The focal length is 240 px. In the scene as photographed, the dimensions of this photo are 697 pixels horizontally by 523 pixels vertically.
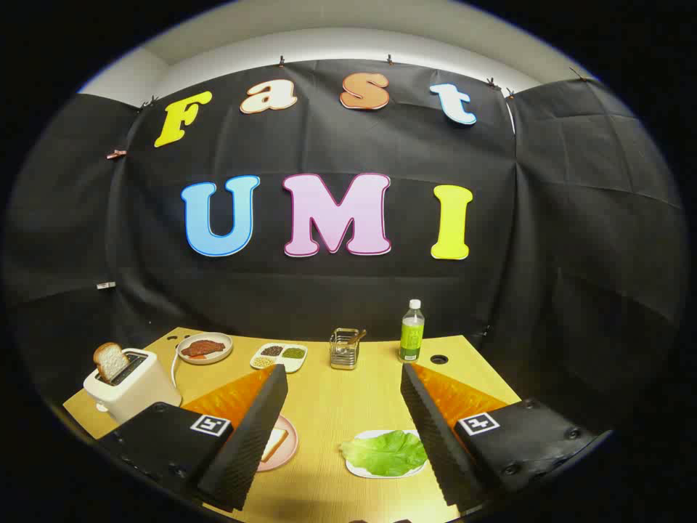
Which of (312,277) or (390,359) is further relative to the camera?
(312,277)

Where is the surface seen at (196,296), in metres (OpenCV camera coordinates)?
(-0.629, 0.156, 0.832)

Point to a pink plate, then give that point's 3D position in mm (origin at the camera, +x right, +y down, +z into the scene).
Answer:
(287, 444), at (-114, 382, 296)

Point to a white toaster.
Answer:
(132, 385)

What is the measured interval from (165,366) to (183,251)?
520 mm

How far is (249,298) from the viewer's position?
2.741 ft

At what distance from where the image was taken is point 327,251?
818 mm

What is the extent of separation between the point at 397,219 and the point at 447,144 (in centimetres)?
42.4

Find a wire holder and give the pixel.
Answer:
(344, 349)

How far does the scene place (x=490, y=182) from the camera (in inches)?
31.60

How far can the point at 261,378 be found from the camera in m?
0.11

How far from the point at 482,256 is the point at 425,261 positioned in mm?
255

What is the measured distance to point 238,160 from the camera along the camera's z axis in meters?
0.75

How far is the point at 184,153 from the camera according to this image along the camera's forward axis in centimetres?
73.1

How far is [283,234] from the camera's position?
0.80 metres

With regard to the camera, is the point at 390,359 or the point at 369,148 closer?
the point at 390,359

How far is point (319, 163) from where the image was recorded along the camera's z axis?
76.9 cm

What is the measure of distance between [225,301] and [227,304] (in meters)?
0.02

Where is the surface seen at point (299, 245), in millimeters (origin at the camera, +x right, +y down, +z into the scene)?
(-169, -63, 810)

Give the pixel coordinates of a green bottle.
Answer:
(412, 332)

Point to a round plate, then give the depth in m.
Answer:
(205, 348), 0.650 m

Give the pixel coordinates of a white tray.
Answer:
(365, 472)

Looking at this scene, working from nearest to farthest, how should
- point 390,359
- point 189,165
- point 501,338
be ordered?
point 390,359 → point 189,165 → point 501,338
